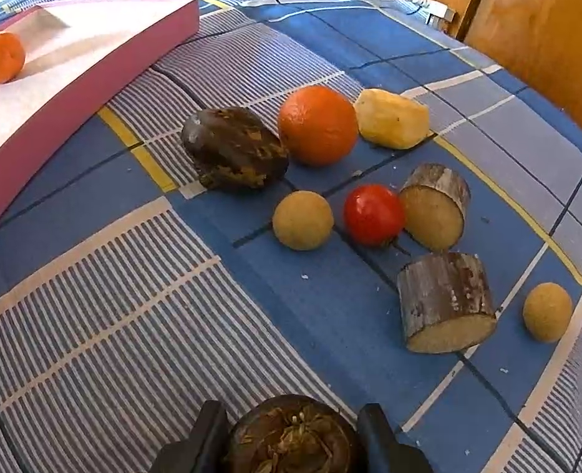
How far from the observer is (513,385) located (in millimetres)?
136

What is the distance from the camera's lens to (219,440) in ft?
0.31

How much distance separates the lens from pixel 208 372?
0.12 meters

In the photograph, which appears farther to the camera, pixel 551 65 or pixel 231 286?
pixel 551 65

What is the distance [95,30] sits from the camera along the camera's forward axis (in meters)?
0.27

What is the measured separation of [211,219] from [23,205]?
95mm

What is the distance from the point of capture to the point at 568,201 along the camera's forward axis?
221 millimetres

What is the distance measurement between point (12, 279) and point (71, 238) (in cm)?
3.1

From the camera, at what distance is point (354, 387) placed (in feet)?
0.42

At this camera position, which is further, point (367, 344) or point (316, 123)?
point (316, 123)

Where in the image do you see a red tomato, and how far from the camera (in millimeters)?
(373, 214), 154 millimeters

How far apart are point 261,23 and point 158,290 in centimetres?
25.3

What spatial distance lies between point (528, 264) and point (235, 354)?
159 mm

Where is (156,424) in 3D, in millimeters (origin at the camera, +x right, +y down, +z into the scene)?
(-44, 59, 108)

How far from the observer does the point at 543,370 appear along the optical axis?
142 mm

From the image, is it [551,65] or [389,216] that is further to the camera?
[551,65]

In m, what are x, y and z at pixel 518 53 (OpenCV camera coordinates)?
(0.252, -0.222, 0.346)

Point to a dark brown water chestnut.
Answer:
(294, 468)

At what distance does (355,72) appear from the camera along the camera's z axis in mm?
258
